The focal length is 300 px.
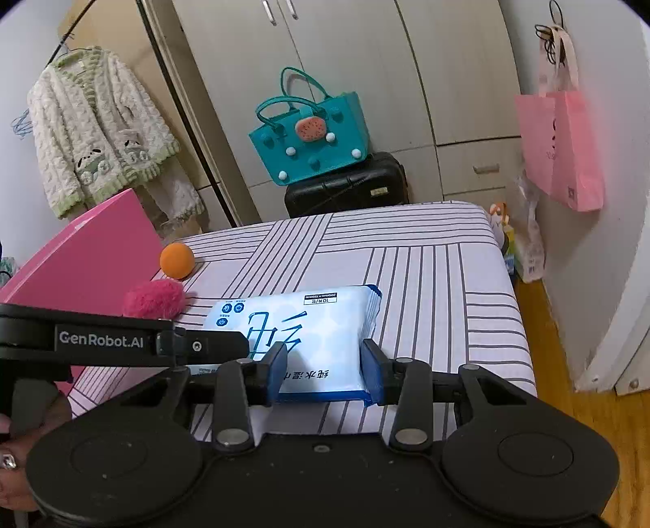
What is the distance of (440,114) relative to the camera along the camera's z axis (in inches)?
32.69

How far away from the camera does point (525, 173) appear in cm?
80.6

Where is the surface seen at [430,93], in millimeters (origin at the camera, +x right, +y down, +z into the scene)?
(353, -607, 791)

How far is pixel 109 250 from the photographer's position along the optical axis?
28.3cm

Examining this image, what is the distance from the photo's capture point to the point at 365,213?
305mm

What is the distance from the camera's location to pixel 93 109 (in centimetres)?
75.5

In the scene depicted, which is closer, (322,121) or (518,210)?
(322,121)

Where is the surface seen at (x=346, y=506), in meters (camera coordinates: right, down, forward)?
(0.004, 0.037, 0.040)

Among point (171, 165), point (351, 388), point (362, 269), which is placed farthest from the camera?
point (171, 165)

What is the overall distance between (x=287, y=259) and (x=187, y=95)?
3.859ft

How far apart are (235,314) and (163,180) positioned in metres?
1.221

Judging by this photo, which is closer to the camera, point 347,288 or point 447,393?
point 447,393

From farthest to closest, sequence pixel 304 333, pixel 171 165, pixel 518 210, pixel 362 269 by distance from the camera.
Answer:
pixel 171 165
pixel 518 210
pixel 362 269
pixel 304 333

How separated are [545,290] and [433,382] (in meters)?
1.168

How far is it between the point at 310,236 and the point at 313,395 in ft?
0.619

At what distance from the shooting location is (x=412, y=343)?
16.2 centimetres

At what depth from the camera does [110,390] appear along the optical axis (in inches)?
7.86

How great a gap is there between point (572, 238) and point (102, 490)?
98.3 centimetres

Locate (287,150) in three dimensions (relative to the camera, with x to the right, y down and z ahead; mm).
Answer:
(-98, -383, 820)

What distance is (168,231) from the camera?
116.7 centimetres

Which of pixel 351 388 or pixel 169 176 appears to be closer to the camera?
pixel 351 388

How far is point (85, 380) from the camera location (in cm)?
21.9

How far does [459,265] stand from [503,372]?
0.304 feet
